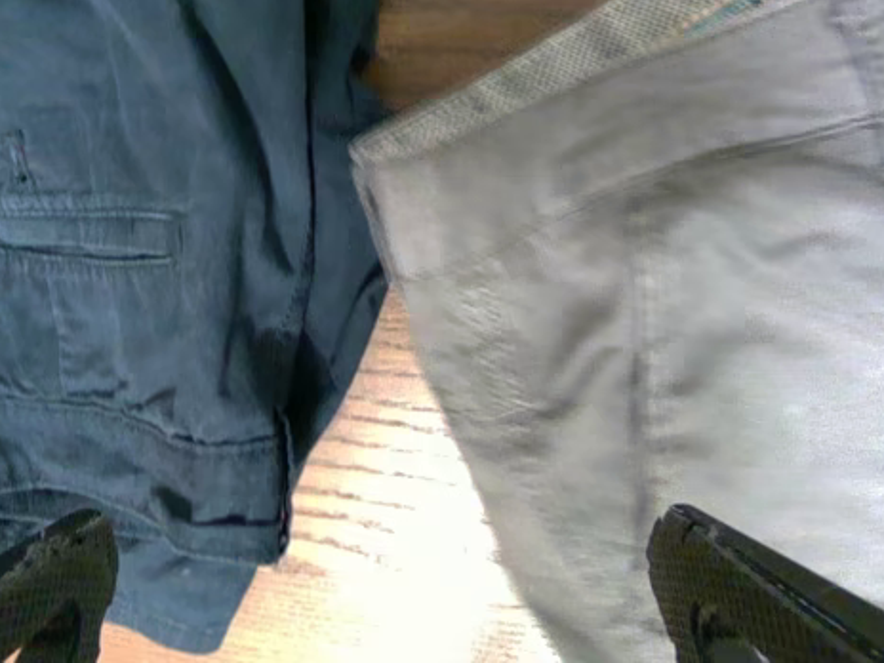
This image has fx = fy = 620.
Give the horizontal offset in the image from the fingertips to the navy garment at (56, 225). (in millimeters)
110 mm left

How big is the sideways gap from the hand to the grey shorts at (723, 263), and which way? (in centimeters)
10.7 cm right

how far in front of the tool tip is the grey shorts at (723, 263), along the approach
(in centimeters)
11.1 cm

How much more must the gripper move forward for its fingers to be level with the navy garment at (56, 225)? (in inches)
5.1 in

